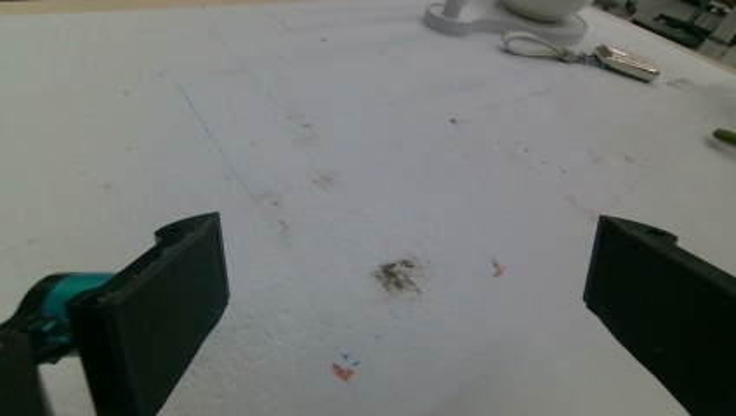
[request] So how far away from us is point (485,262) in this picture? Report lengths in centimetres.
[reply] 19.9 centimetres
[request] Point (179,165) or point (441,345): which one is nearer the camera?
[reply] point (441,345)
[request] How far is point (302,51) from me, looking through this camera? Report lengths in centimetres.
[reply] 33.2 centimetres
[request] How far away does point (598,281) sit from the point where this was shot? Report lengths in centimetres.
[reply] 9.5 centimetres
[request] 50 centimetres — is point (446,49) closer than that to the camera?
[reply] yes
[request] Where along the depth axis is point (230,18), counting from the camera? Report lengths in centimetres.
[reply] 35.5 centimetres
